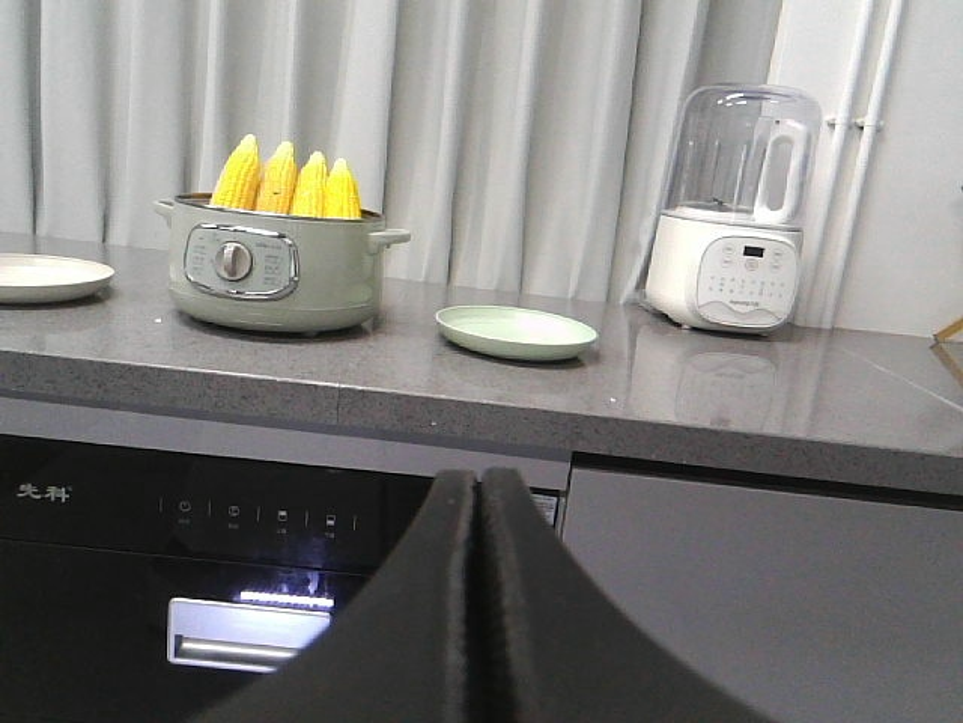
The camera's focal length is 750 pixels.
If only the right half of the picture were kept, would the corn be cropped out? yes
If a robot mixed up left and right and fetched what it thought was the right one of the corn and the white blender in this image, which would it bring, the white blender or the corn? the corn
